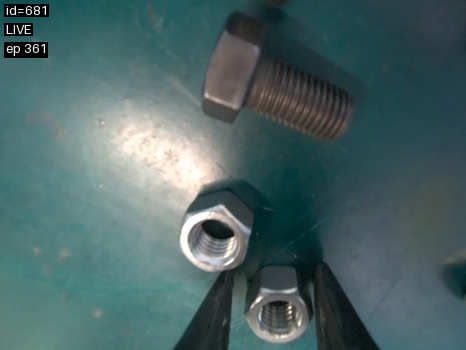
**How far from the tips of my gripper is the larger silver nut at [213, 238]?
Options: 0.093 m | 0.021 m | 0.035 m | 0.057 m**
0.035 m

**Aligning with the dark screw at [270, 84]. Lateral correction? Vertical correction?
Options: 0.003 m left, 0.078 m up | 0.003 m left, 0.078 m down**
0.003 m left, 0.078 m up

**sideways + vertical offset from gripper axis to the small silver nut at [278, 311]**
0.001 m right, 0.003 m down

